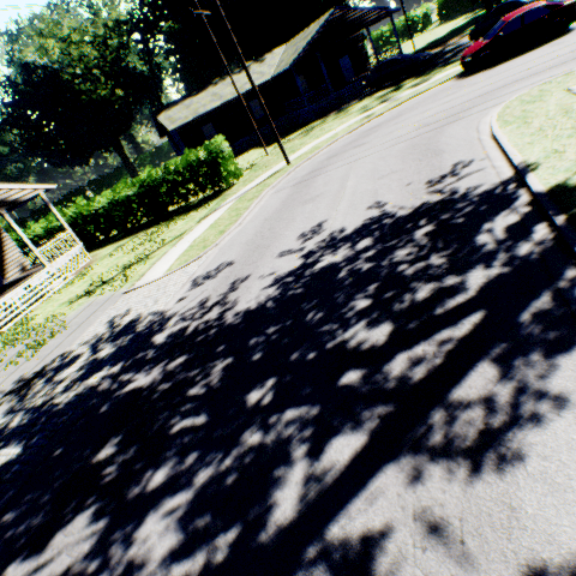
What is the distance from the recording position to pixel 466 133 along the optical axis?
11.7 meters

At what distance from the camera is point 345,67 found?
36766 mm

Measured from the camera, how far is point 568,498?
3.20 meters

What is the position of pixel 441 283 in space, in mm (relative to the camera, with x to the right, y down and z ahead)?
(2462, -78, 6221)

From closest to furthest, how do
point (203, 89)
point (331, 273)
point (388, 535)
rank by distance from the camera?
point (388, 535) → point (331, 273) → point (203, 89)

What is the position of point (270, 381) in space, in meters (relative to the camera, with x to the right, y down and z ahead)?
(-0.28, 1.45, 6.07)

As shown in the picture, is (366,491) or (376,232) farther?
(376,232)

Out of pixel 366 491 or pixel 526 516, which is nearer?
pixel 526 516

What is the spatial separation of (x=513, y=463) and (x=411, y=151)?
11189mm

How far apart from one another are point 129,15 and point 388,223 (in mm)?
49337

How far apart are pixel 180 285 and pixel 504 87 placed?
45.4ft

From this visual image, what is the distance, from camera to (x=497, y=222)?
6.98 meters

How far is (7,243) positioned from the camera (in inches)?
929

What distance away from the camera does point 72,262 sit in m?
21.8

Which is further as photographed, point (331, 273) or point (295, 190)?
point (295, 190)

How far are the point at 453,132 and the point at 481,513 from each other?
1200cm

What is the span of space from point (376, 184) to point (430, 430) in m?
8.81

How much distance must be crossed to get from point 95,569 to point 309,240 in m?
7.74

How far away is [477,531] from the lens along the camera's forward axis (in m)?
3.29

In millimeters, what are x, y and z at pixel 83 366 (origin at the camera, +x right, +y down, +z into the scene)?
(-5128, 1954, 9621)

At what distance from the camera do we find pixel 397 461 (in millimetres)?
4080

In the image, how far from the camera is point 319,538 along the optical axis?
3786mm

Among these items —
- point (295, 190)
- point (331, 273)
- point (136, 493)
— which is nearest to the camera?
point (136, 493)
